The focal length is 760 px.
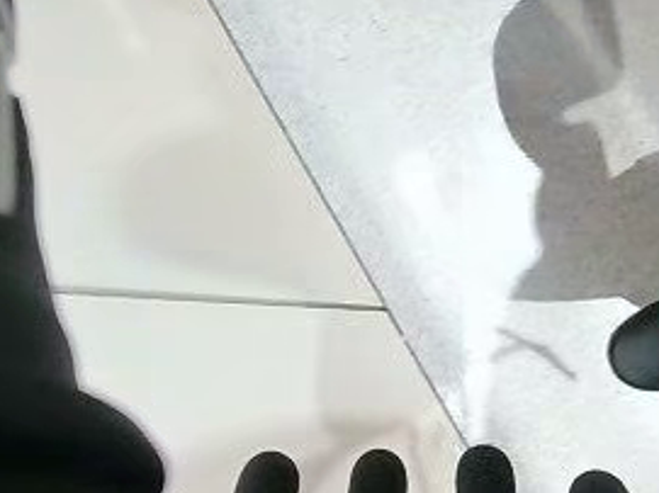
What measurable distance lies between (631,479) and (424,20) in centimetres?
39.1

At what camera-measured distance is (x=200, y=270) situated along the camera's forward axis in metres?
0.321

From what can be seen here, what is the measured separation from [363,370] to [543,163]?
257 millimetres

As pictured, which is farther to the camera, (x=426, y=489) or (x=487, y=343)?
(x=487, y=343)

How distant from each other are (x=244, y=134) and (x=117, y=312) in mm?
234

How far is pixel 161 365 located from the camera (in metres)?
0.256

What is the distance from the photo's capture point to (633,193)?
0.559m

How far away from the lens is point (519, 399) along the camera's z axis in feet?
1.839

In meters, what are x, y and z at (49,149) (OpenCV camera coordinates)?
(-0.093, -0.031, 0.278)

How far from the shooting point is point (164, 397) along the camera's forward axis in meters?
0.246

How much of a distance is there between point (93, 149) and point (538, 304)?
1.212 feet

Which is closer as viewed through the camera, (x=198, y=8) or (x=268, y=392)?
(x=268, y=392)

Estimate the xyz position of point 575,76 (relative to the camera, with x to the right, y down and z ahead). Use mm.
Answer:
(189, -129, 585)

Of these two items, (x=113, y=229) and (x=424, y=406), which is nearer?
(x=113, y=229)

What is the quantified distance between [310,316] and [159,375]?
6.04 inches

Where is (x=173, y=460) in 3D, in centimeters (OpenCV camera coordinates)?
(-4.6, 6.5, 23.1)

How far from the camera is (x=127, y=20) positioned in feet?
1.365

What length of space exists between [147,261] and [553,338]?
36.5 centimetres

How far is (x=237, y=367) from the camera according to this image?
296 millimetres

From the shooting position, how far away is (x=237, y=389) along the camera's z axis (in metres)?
0.287

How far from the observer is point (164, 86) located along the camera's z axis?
40.7 centimetres

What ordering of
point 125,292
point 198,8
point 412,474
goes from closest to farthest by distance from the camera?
point 125,292, point 412,474, point 198,8

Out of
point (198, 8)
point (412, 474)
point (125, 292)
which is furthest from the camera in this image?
point (198, 8)
